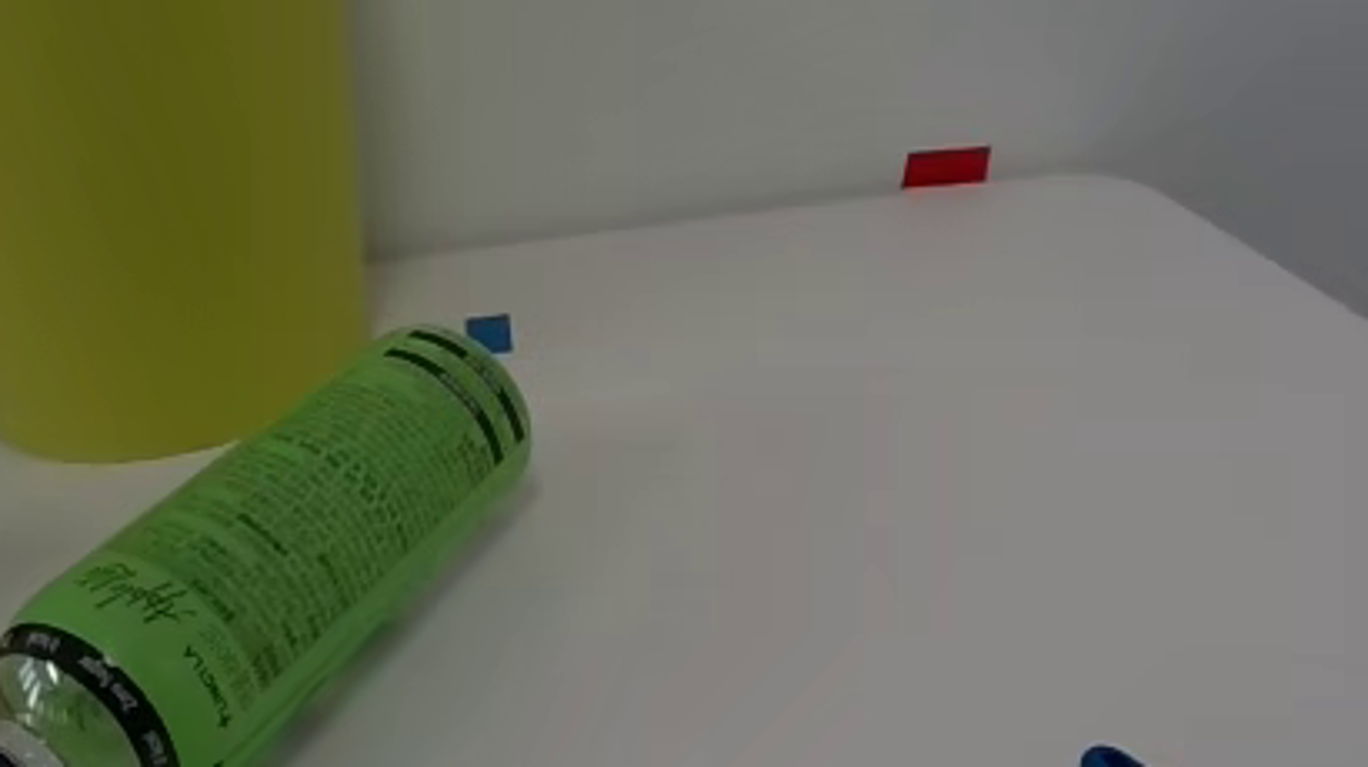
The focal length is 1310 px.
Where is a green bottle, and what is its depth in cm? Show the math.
Position in the image: (265, 578)
Endpoints: (115, 533), (297, 715)
Span in the image = sqrt((297 - 115)**2 + (715 - 533)**2) = 257 px
Real span ~ 6.3 cm
Distance from the camera = focal length * real span / span in the image = 1310 * 6.3 / 257 = 32.1 cm
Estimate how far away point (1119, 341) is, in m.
0.501
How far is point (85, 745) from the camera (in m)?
0.279
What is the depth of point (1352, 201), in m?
0.699
